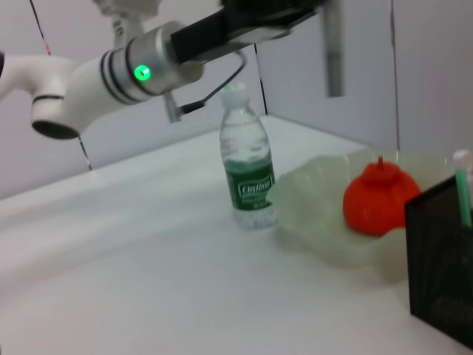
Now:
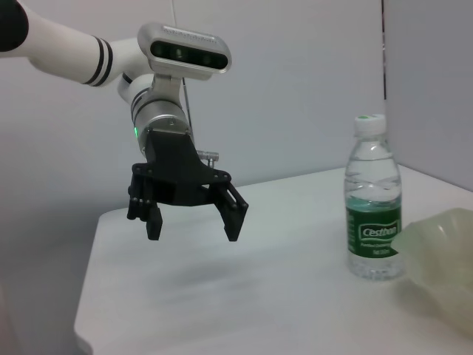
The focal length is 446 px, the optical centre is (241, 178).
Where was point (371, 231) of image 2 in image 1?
[249, 188]
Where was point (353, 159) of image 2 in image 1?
[225, 125]
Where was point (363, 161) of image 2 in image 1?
[234, 127]
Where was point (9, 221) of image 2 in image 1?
out of view
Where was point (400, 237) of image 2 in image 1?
[274, 189]
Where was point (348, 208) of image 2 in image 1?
[227, 170]
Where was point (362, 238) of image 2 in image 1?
[242, 195]
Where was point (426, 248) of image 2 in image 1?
[296, 194]
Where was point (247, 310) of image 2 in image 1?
[147, 278]
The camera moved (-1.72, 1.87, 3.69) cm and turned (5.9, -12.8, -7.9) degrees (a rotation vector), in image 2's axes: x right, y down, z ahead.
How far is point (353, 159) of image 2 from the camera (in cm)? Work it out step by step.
Match in image 1: (225, 125)
Lens distortion: small
With the camera's turn undone = (225, 125) rotated by (-5.9, 12.8, 7.9) degrees = (330, 176)
Shift in x = 330 - 353 = -23 px
Pixels from centre = 330 - 241 = 89 px
Depth = (focal length * move right - pixels from centre * move ahead) / shift = (446 * (-1.72) - 89 * 3.69) / (-23) = (-767.12 - 328.41) / (-23) = -1095.53 / (-23) = 47.6 cm
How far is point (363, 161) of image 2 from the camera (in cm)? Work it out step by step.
Match in image 1: (234, 127)
Lens distortion: small
With the camera's turn undone = (234, 127) rotated by (-5.9, 12.8, 7.9) degrees = (339, 179)
Shift in x = 339 - 363 = -24 px
Pixels from centre = 339 - 241 = 98 px
Depth = (focal length * move right - pixels from centre * move ahead) / shift = (446 * (-1.72) - 98 * 3.69) / (-24) = (-767.12 - 361.62) / (-24) = -1128.74 / (-24) = 47.0 cm
